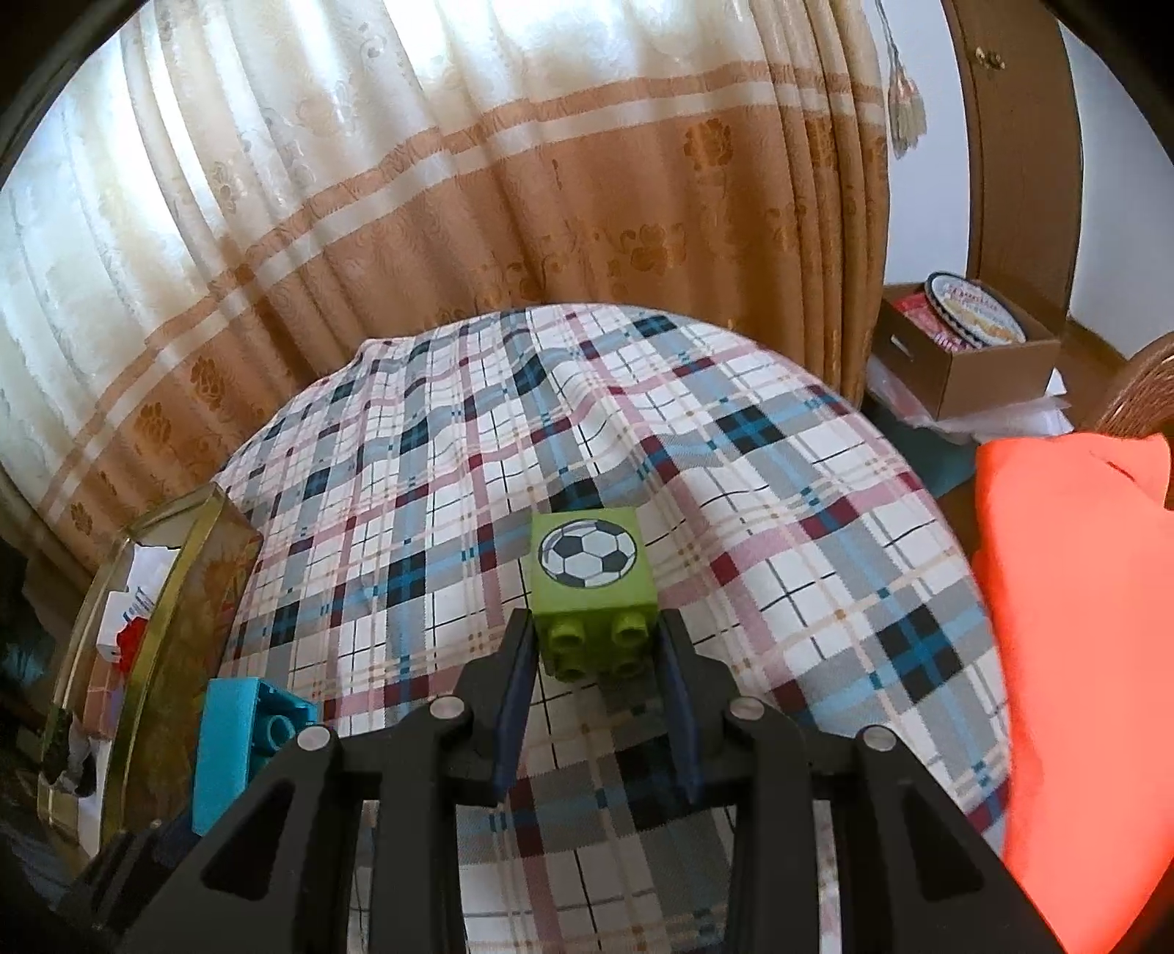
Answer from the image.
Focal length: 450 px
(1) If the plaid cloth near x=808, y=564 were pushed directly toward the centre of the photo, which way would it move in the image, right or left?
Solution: Left
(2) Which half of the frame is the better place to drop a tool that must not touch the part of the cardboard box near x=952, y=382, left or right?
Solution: Left
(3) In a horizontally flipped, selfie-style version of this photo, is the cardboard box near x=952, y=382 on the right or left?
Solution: Left
